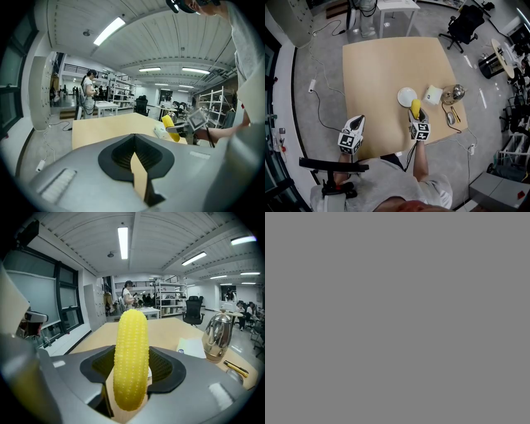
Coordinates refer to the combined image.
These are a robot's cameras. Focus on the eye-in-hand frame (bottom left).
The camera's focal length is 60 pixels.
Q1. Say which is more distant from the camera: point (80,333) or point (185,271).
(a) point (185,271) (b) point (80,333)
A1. a

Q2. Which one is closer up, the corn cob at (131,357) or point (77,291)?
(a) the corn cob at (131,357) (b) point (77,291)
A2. a

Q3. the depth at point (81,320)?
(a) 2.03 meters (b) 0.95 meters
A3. a

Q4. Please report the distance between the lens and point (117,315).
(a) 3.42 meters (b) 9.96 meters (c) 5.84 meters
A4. a

